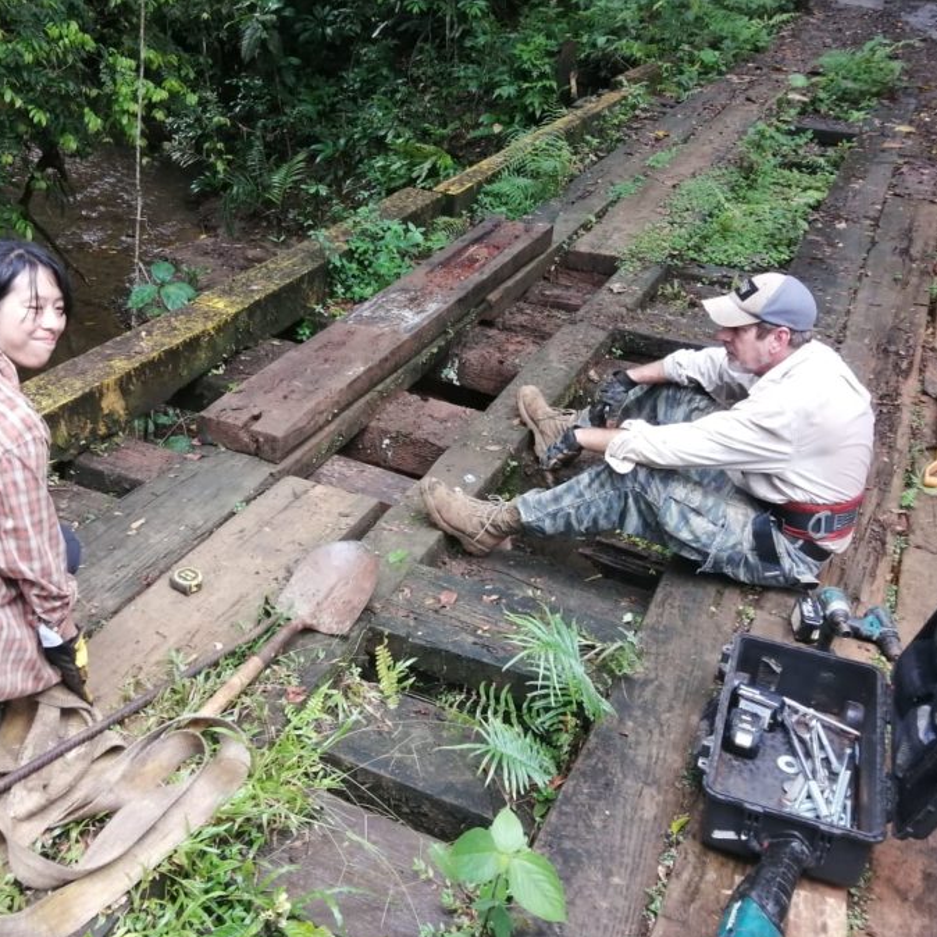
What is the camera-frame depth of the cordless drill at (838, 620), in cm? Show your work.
Opposite edges: (789, 618), (900, 638)
Physical size parallel to the image plane ≈ 36.6 cm
Apparent size = sqrt((900 - 789)^2 + (638 - 618)^2) = 113 px
Focal length ≈ 910 px
Depth = focal length * physical size / apparent size = 910 * 36.6 / 113 = 294.7 cm
